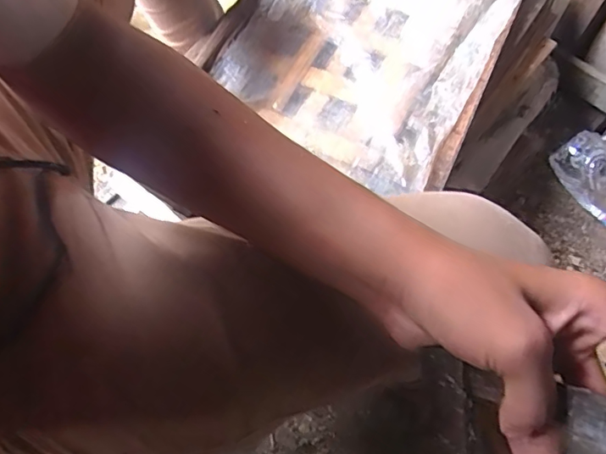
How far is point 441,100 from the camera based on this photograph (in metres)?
0.610

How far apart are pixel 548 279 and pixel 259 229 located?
15.0 centimetres

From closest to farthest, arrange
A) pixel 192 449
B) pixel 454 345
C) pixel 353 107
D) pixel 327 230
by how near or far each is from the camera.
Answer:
1. pixel 454 345
2. pixel 327 230
3. pixel 192 449
4. pixel 353 107

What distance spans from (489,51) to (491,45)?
12 mm

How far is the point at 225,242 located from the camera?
328mm

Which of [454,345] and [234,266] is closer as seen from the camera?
[454,345]

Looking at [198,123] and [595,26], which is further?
[595,26]

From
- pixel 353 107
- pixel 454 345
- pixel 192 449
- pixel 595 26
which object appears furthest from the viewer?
pixel 595 26

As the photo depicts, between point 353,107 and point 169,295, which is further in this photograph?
point 353,107

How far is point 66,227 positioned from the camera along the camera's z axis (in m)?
0.372

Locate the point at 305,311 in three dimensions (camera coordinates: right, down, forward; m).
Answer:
(0.002, 0.050, 0.297)

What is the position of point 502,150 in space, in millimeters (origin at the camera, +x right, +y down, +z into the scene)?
(304, -117, 744)

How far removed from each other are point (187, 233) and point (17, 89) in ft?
0.439

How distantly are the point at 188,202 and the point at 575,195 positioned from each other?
71.9 cm

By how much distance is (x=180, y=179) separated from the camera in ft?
0.986

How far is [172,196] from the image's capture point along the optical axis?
30.9 centimetres

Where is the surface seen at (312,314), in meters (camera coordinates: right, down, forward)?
(0.006, 0.052, 0.297)

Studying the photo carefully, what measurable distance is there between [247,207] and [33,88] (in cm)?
15.2

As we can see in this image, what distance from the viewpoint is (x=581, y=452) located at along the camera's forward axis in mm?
219

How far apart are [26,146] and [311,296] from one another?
281 mm

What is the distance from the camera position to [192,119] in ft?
0.933

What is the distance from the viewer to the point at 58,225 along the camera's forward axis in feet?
1.221

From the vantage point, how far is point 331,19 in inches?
26.18
